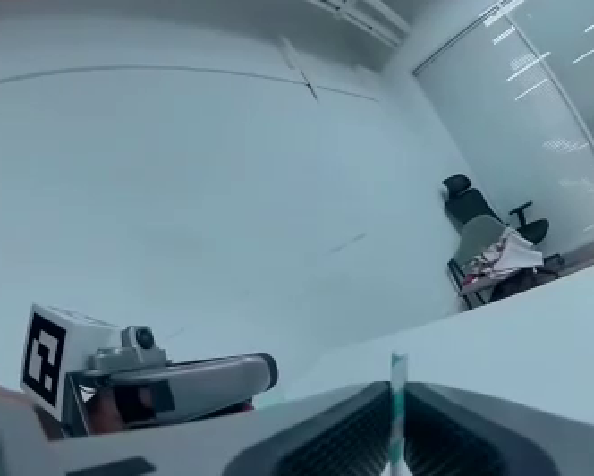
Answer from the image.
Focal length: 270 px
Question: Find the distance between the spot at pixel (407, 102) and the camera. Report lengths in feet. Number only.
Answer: 7.7

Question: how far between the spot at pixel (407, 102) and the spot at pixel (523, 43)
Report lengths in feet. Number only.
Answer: 4.0

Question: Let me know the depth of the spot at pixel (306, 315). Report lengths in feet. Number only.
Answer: 3.3

